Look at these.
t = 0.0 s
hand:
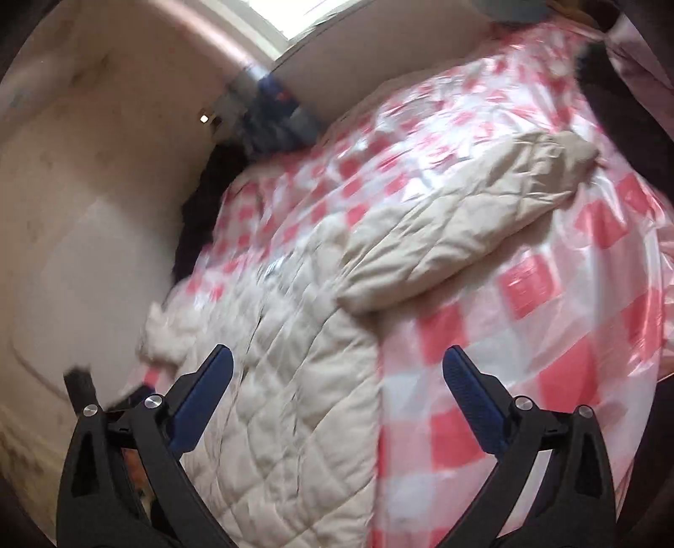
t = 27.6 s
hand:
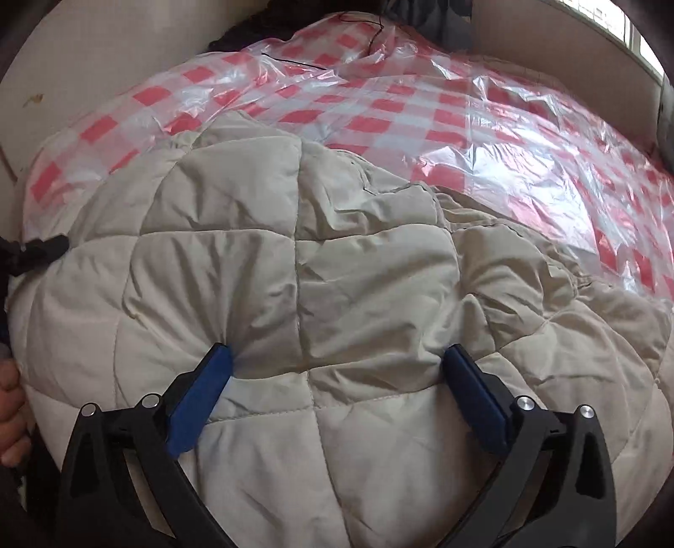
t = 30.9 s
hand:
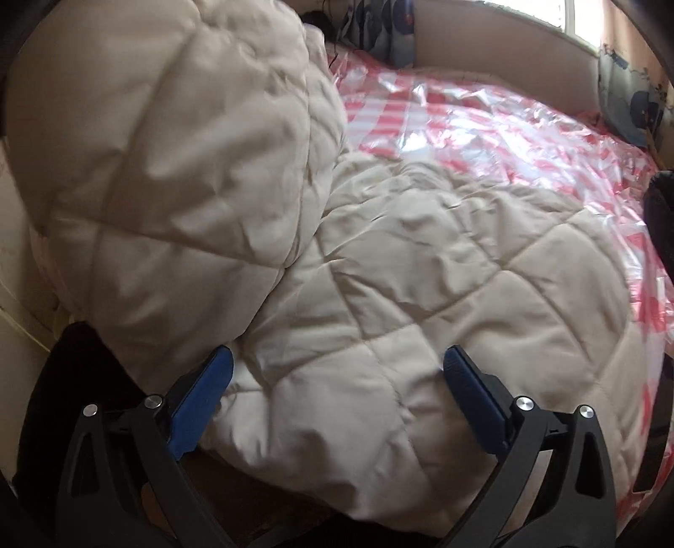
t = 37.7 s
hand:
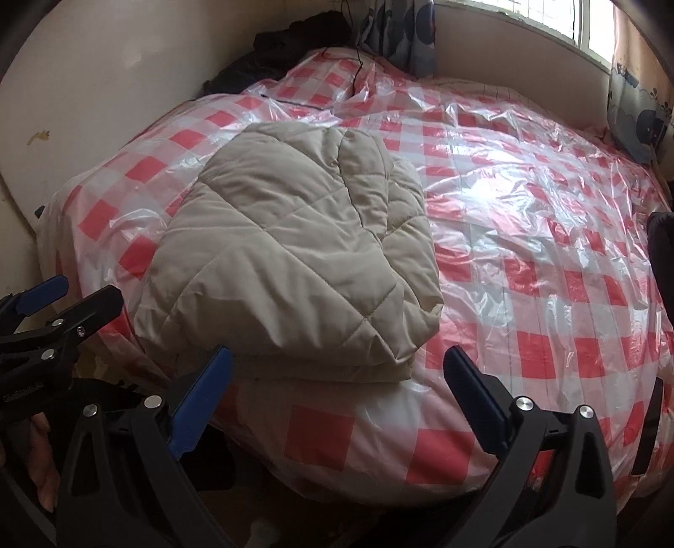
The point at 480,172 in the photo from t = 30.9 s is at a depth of 32.2 cm.
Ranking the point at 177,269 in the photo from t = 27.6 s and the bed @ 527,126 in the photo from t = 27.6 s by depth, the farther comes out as the bed @ 527,126 in the photo from t = 27.6 s.
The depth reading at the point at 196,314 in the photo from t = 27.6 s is 10.9 cm.
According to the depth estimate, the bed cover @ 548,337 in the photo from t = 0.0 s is 17.7 cm from the camera.
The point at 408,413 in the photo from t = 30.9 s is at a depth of 9.8 cm.
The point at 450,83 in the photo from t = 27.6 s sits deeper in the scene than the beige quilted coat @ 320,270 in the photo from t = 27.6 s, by 30.6 cm.
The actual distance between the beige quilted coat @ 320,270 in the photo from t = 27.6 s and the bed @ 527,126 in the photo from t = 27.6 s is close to 53.2 cm.
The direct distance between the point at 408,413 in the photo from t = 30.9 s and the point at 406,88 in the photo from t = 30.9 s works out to 82.4 cm.
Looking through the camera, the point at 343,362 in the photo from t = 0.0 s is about 31.0 cm away.
